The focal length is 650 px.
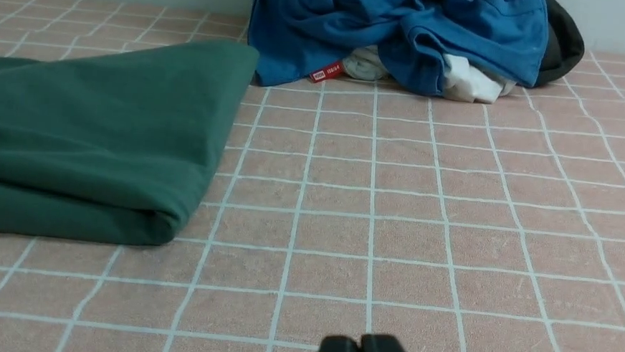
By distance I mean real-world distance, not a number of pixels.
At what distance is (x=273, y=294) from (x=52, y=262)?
0.122 m

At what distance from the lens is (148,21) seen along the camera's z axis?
2.354 ft

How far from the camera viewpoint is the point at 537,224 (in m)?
0.422

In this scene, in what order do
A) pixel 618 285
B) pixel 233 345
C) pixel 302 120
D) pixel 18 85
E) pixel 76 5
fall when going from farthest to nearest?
pixel 76 5 > pixel 302 120 > pixel 18 85 > pixel 618 285 > pixel 233 345

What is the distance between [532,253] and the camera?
393 millimetres

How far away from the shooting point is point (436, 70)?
1.856 ft

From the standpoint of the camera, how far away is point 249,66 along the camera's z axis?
541 mm

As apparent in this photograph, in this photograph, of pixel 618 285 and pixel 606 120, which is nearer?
pixel 618 285

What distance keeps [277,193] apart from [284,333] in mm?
131

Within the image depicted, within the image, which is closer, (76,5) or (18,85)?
(18,85)

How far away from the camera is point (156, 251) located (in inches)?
14.65

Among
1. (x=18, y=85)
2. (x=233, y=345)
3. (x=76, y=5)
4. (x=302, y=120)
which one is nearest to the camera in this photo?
(x=233, y=345)

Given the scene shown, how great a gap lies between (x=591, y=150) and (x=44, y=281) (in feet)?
1.344

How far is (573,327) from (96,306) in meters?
0.248

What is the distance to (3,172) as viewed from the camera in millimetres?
381

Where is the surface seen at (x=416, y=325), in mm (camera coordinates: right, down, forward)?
(54, 78, 332)

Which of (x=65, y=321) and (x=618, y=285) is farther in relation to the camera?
(x=618, y=285)

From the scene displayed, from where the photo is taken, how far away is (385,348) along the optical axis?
0.346 feet

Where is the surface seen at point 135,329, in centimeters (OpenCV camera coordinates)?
(-8.7, 7.5, 31.9)

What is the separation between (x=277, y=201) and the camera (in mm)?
425

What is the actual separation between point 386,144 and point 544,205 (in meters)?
0.128

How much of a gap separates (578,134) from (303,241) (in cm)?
28.5

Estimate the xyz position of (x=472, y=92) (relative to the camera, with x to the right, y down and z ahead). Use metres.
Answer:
(0.140, -0.073, 0.569)
